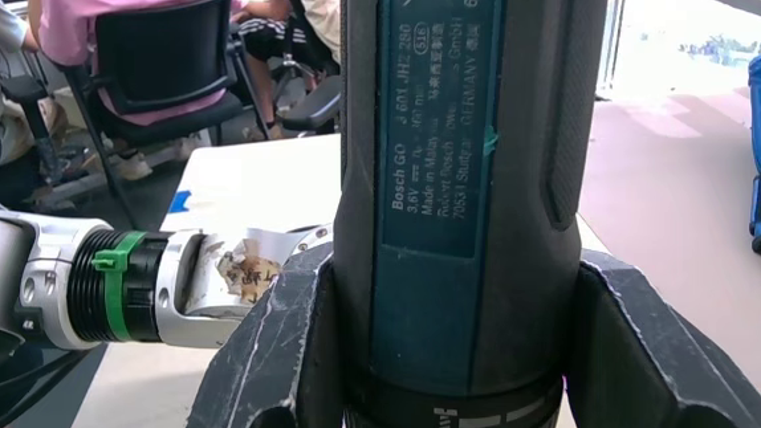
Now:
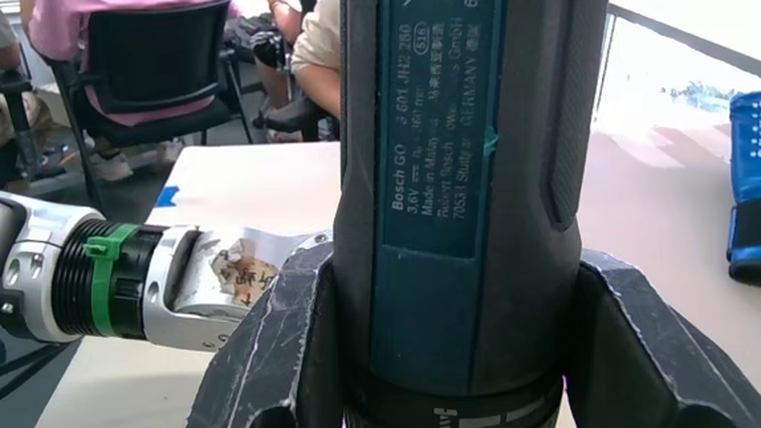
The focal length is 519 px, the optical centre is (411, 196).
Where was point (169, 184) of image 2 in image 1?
[180, 189]
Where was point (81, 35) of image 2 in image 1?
[89, 38]
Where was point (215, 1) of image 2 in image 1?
out of view
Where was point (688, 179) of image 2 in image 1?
[707, 149]
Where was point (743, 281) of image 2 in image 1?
out of view
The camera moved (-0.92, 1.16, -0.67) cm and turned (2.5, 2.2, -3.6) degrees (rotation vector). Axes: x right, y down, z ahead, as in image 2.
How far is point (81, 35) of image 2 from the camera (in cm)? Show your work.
Match in image 1: (89, 38)
Lens distortion: small
With the camera's turn undone = (89, 38) rotated by (-2.5, -2.2, 3.6) degrees = (75, 38)
Parallax in x = 75 - 81 = -6 px, too small to triangulate
Depth ~ 138.0 cm
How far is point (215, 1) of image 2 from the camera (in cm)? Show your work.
Match in image 1: out of view, so can't triangulate
Depth ~ 153.1 cm
